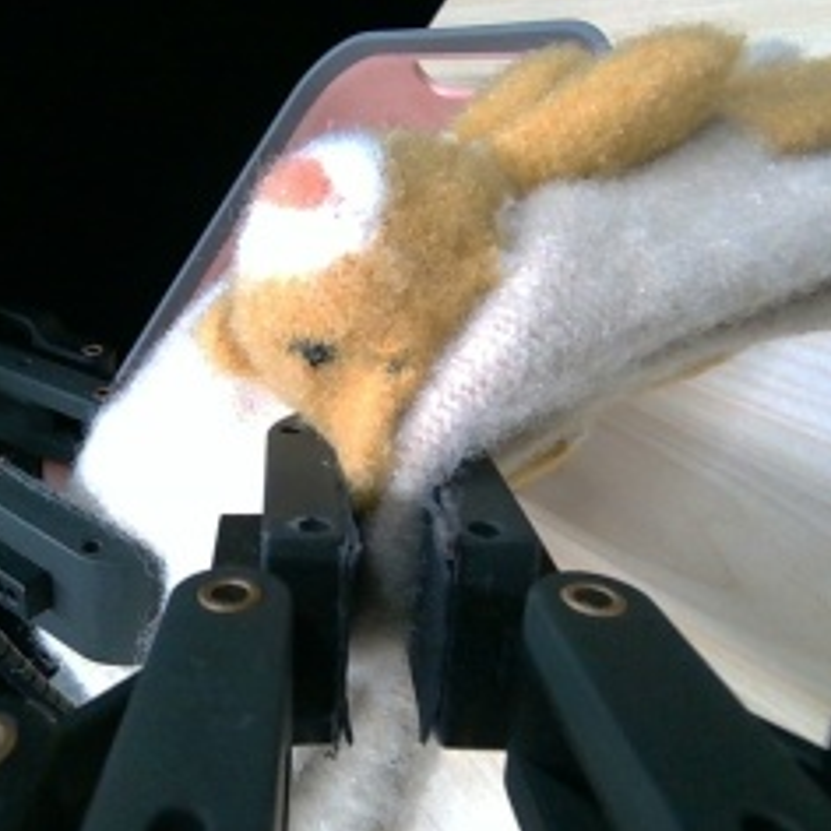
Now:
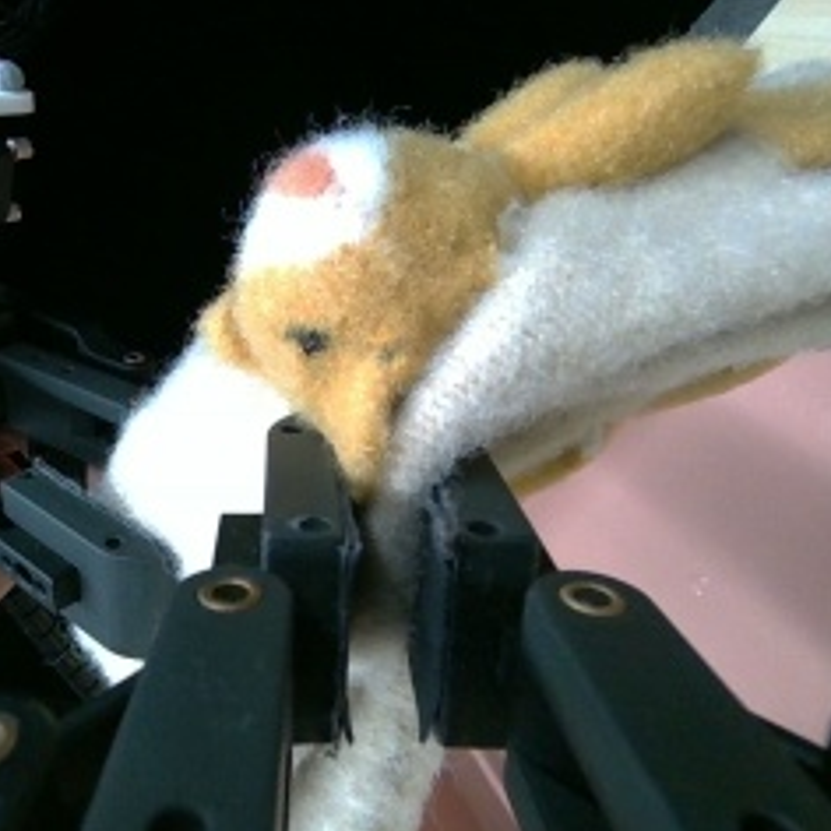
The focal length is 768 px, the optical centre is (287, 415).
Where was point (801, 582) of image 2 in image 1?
hidden
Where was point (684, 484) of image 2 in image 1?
hidden
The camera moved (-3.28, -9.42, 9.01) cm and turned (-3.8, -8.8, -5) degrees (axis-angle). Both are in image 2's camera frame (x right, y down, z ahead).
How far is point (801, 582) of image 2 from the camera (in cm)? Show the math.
In image 1: hidden, so can't triangulate
Depth by eye ≈ 25.0 cm
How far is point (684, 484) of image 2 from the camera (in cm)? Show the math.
In image 1: hidden, so can't triangulate
Depth by eye ≈ 29.5 cm
